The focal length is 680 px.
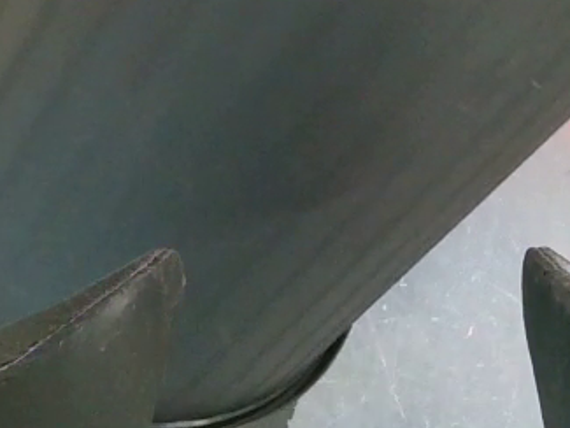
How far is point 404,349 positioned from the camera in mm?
513

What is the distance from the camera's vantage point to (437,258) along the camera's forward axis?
0.549 meters

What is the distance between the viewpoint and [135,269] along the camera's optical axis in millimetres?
135

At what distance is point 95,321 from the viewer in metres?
0.110

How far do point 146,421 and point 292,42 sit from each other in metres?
0.092

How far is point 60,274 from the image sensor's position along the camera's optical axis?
9.00 inches

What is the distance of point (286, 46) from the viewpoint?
6.67 inches

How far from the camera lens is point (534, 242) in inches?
25.16

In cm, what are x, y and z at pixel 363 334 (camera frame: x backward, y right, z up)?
(-48.8, 5.7, -8.4)

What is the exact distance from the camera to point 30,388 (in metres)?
0.091

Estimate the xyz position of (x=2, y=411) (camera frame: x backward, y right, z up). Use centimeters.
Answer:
(-8.5, -3.1, -2.2)

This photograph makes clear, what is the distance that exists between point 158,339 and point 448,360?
44.0cm

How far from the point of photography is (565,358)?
0.110 metres

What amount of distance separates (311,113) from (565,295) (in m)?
0.091

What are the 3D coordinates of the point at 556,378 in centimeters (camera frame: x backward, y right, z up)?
(-11.6, 4.7, -2.9)
